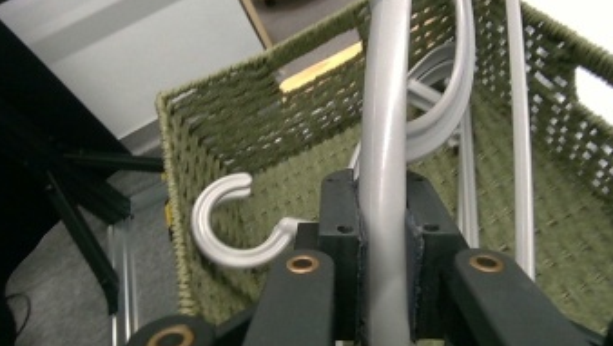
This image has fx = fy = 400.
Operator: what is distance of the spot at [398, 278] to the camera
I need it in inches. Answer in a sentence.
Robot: From the lens, the spot at [398, 278] is about 3.4 inches away.
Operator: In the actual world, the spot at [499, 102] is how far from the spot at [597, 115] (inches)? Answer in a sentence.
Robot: In the real scene, the spot at [499, 102] and the spot at [597, 115] are separated by 4.2 inches, point to point.
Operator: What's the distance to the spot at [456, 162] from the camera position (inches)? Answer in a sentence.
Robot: The spot at [456, 162] has a depth from the camera of 12.7 inches.
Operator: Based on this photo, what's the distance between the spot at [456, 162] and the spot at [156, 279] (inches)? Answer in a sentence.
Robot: The distance of the spot at [456, 162] from the spot at [156, 279] is about 40.8 inches.
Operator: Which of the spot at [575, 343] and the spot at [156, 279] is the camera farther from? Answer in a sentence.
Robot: Given the spot at [575, 343] and the spot at [156, 279], the farther one from the lens is the spot at [156, 279].
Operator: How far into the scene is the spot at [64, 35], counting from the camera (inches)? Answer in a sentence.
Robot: The spot at [64, 35] is at a depth of 48.3 inches.
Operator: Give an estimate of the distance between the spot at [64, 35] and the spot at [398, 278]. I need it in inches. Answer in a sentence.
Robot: The spot at [64, 35] and the spot at [398, 278] sit about 56.2 inches from each other.
